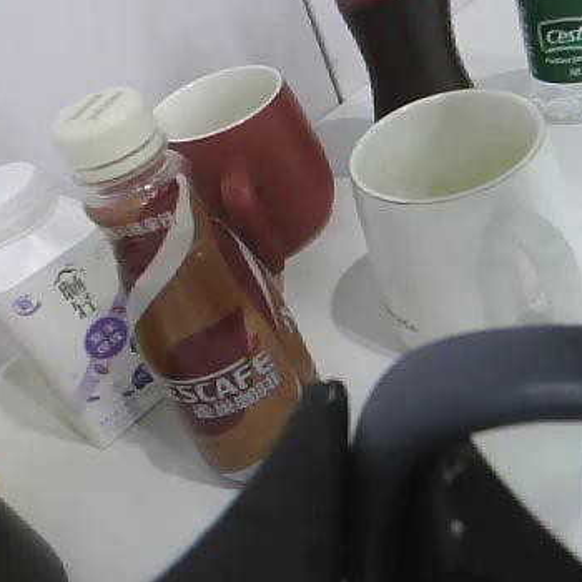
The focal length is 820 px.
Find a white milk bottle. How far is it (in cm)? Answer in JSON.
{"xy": [45, 293], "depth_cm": 33.5}
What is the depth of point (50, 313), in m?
0.337
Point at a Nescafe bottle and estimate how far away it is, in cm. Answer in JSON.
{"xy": [195, 305], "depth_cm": 28.3}
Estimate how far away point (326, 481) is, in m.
0.089
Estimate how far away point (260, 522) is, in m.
0.081
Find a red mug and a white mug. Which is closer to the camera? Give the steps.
Red mug: at (245, 153), depth ≈ 40.8 cm
White mug: at (461, 210), depth ≈ 29.9 cm
Comparison: 29.9 < 40.8
Answer: white mug
